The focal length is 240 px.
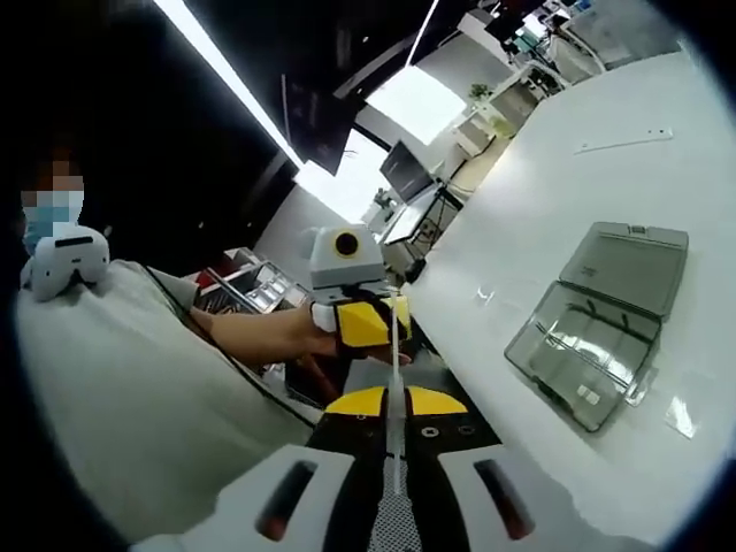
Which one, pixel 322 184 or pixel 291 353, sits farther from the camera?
pixel 322 184

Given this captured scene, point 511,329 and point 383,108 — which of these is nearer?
point 511,329

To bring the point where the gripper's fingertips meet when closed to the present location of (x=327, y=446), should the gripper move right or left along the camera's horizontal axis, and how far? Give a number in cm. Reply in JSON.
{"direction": "left", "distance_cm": 3.0}

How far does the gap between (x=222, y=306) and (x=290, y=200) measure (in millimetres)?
2825

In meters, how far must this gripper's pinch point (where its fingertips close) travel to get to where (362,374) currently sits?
0.247

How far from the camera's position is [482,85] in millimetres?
3012

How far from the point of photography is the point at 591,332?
206 millimetres

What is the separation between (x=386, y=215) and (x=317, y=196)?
6.904 ft

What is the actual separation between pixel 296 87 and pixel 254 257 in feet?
8.994

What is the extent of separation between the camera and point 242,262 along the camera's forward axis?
9.121 ft

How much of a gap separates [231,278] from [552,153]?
2633 millimetres

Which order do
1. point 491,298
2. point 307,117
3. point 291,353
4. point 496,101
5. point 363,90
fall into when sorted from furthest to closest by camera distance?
point 363,90 → point 496,101 → point 307,117 → point 491,298 → point 291,353

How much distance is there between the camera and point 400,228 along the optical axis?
104.2 cm

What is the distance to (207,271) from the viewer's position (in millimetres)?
1892

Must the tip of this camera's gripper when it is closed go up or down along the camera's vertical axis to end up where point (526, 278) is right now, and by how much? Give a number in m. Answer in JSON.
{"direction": "up", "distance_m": 0.060}

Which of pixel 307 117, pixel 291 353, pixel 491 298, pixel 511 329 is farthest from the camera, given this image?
pixel 307 117

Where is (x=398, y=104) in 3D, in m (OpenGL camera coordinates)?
(0.221, 3.607, -3.985)

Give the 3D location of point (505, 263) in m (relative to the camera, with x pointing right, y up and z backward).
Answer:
(0.236, 0.035, -0.447)

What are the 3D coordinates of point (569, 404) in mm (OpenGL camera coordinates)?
(194, -131, -180)

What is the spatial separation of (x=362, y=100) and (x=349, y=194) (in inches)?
83.30

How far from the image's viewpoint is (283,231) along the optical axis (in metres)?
4.384

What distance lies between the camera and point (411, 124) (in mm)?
4157

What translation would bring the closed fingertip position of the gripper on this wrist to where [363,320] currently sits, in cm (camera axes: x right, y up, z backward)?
(-3.0, 2.4, -6.5)

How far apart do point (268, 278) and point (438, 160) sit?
3.865m

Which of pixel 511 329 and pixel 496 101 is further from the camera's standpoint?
pixel 496 101

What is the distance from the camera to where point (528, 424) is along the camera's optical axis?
209mm

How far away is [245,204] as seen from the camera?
340.2 cm
